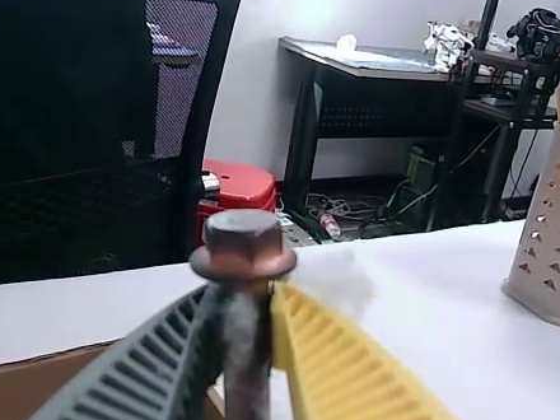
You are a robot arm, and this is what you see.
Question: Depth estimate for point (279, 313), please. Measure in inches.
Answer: Approximately 4.6 in.

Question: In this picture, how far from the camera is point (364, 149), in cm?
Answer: Approximately 239.6 cm.

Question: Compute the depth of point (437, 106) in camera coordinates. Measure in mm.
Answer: Approximately 2221 mm.

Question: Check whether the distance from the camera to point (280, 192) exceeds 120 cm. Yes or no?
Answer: Yes.

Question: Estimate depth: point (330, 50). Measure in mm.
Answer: Approximately 2033 mm.

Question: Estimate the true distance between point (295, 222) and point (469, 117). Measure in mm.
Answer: Approximately 703 mm.

